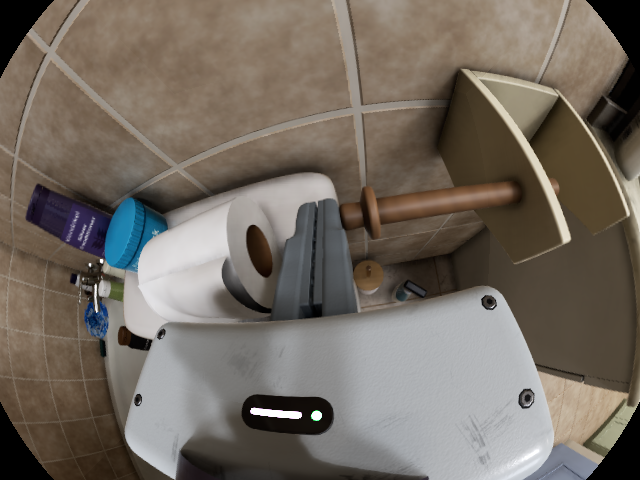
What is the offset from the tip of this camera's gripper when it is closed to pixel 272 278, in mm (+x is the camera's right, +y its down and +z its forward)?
(-38, 56, 19)

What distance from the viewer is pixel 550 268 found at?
0.842ft

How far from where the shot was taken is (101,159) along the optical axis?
0.142m

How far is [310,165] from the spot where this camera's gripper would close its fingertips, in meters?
0.110

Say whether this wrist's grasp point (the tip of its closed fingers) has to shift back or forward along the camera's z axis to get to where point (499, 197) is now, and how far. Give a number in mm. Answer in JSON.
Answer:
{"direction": "back", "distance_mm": 48}

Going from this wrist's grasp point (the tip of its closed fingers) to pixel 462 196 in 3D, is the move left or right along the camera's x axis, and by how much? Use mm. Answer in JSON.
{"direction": "right", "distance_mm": 78}

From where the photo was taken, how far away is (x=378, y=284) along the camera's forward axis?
2.048 feet

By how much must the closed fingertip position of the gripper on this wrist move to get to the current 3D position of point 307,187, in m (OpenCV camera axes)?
(-0.014, -0.027, 0.070)

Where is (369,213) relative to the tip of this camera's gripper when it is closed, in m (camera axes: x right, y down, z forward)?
(0.023, 0.013, -0.041)

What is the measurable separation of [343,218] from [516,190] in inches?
4.47

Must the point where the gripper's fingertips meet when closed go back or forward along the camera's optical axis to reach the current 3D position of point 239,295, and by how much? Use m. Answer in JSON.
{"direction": "back", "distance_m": 0.023}

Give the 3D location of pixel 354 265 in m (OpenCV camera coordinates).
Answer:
(0.131, 0.097, 0.810)

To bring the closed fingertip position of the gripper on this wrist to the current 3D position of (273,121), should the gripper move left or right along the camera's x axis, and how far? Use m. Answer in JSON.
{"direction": "left", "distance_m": 0.042}

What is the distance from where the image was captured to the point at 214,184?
243 millimetres

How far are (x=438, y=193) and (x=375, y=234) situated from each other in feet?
0.141

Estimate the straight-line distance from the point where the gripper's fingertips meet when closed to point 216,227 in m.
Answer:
0.070

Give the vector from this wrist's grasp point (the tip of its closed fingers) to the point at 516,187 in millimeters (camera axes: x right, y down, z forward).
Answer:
(122, -7, -51)

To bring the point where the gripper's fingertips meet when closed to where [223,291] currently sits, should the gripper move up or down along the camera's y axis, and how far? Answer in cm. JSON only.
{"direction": "down", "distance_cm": 5.3}

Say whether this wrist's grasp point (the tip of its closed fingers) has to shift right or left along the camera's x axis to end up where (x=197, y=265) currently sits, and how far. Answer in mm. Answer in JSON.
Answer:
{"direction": "left", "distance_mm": 74}
